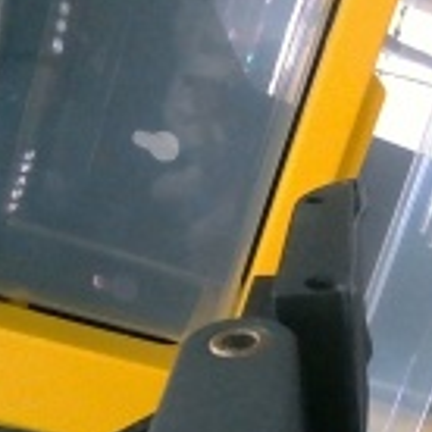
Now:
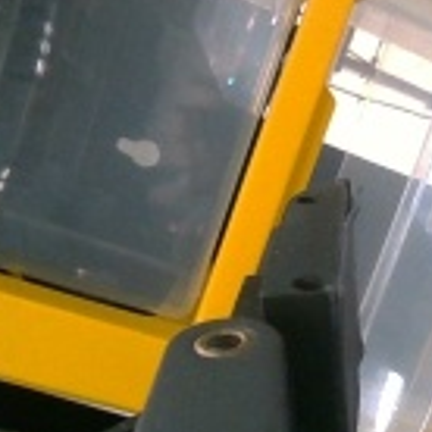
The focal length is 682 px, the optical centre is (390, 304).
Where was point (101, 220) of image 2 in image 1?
[115, 235]
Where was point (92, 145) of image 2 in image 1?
[105, 138]
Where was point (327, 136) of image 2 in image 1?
[377, 125]
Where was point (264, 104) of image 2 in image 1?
[302, 94]
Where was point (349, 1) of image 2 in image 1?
out of view
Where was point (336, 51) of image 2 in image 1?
[389, 28]
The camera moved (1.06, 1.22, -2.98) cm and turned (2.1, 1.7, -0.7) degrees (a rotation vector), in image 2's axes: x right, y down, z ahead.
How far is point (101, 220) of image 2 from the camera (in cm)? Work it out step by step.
Same point in image 1: (115, 235)
Lens distortion: small
With the camera's turn undone = (115, 235) rotated by (-2.1, -1.7, 0.7) degrees = (93, 256)
Shift in y = 256 − 220 = 36 px
Pixels from centre = 256 − 304 = -48 px
Depth = (focal length × move down − pixels from centre × move ahead) ÷ shift = (682 × 1.22 − (-48) × (-2.98)) ÷ 36 = (832.04 − 143.04) ÷ 36 = 689 ÷ 36 = 19.1 cm
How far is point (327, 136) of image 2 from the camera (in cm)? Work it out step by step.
Same point in image 1: (377, 125)
Lens distortion: small
With the camera's turn undone = (377, 125) rotated by (-2.1, -1.7, 0.7) degrees = (359, 151)
Shift in x = 359 − 327 = 32 px
Pixels from centre = 359 − 390 = -31 px
Depth = (focal length × move right − pixels from centre × move ahead) ÷ shift = (682 × 1.06 − (-31) × (-2.98)) ÷ 32 = (722.92 − 92.38) ÷ 32 = 630.54 ÷ 32 = 19.7 cm
